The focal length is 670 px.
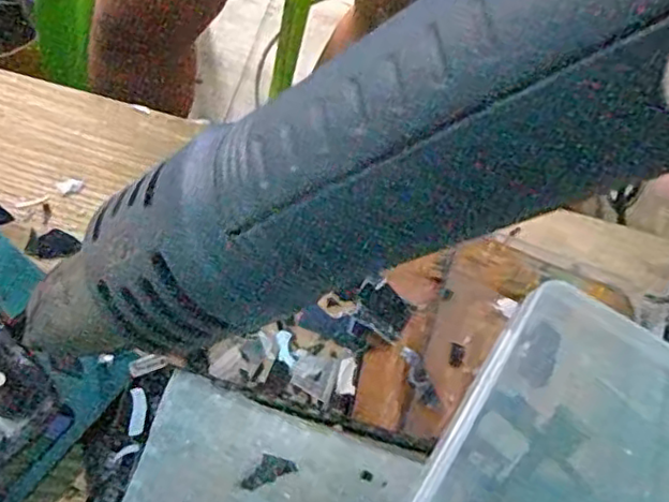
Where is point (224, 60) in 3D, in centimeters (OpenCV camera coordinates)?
(-20.9, -35.7, 123.3)

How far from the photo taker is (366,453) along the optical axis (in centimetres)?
22.3

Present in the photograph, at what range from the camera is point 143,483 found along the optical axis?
0.196 meters

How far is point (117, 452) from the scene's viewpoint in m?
0.211

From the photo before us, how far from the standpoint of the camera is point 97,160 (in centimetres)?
27.6

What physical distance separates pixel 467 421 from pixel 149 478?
10.2 centimetres

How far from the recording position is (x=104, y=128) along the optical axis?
0.934ft

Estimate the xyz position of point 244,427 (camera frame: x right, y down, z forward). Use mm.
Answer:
(-29, 54, 210)

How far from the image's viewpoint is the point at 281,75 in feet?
3.282

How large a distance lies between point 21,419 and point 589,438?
0.583ft

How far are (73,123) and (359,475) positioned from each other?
186mm

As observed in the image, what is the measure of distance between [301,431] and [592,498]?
91mm

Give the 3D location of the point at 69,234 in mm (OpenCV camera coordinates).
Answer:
(-110, -7, 262)

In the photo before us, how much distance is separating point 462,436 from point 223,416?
0.076 metres

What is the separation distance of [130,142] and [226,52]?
1007 millimetres

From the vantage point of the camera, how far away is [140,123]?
290mm

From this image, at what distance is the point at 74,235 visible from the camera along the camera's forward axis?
0.863ft

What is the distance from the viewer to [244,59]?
1.249 meters
